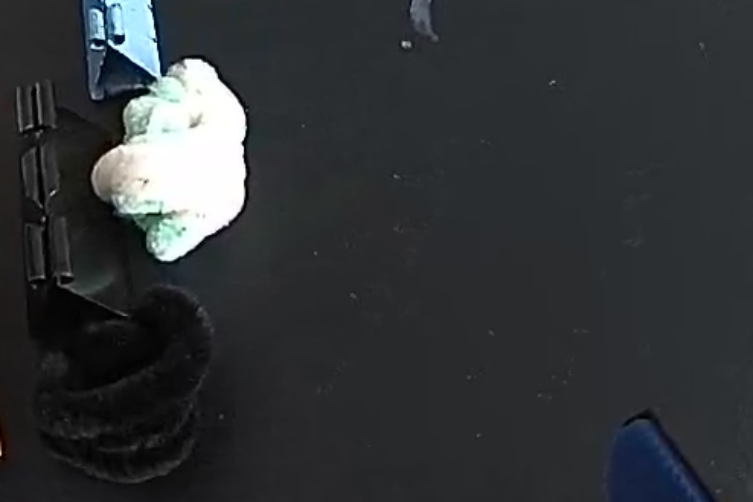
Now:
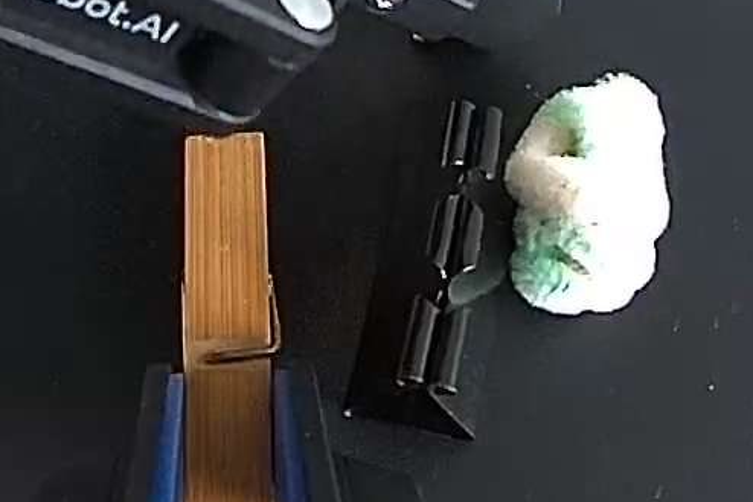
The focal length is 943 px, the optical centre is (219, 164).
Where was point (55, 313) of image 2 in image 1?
out of view
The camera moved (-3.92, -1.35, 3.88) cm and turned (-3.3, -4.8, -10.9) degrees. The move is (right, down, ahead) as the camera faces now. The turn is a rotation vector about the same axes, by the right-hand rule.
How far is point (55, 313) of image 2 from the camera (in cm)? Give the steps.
In image 1: out of view, so can't triangulate
Depth by eye ≈ 14.0 cm
